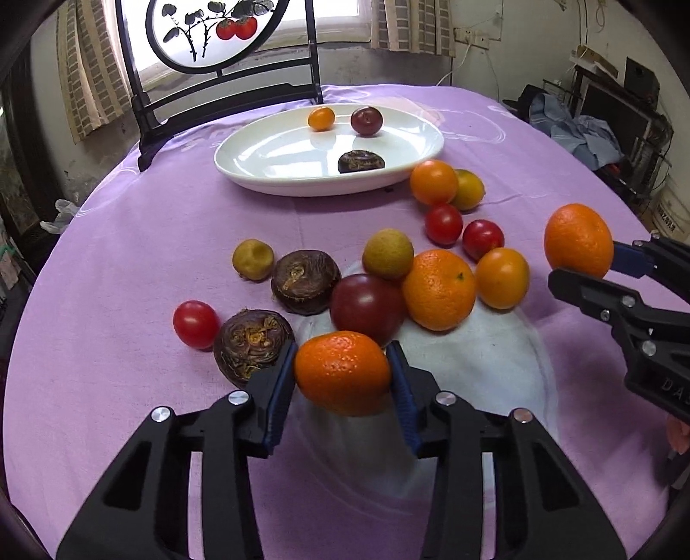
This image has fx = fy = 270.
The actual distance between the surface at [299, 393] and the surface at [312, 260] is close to seventy-five millimetres.
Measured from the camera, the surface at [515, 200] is two hundred twenty millimetres away.
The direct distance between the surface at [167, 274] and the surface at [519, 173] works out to three hundred eighty-seven millimetres.
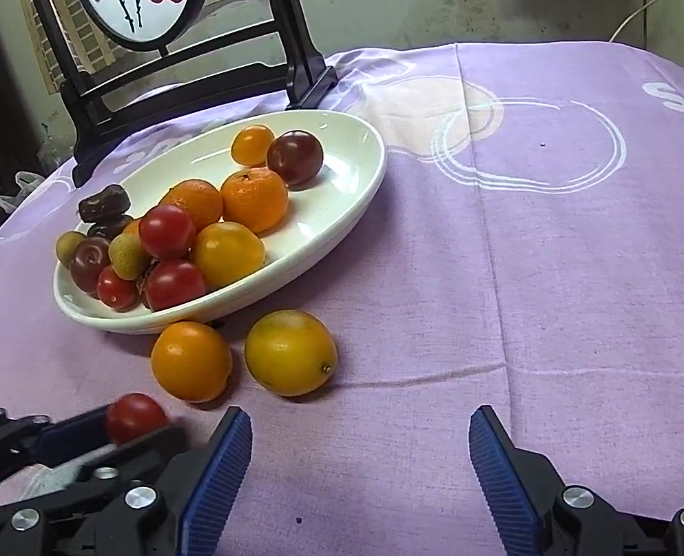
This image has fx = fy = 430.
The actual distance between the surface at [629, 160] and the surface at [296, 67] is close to three hundred twenty-five millimetres.
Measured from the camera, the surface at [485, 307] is one hundred ninety-two millimetres away.
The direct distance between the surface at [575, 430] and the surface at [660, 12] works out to one thousand eighty-four millimetres.
